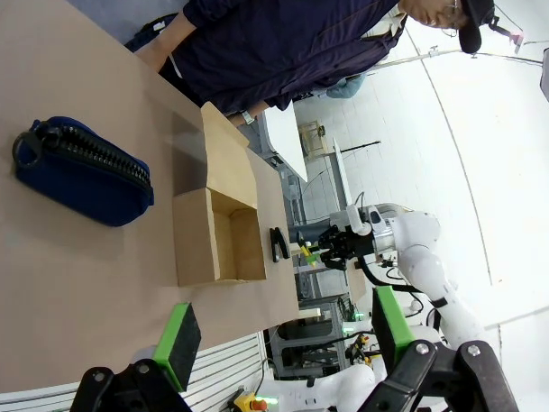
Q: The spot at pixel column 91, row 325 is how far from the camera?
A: 387 millimeters.
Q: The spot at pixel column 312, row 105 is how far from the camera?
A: 5037 millimeters.
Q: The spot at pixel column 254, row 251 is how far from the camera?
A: 816 millimeters.
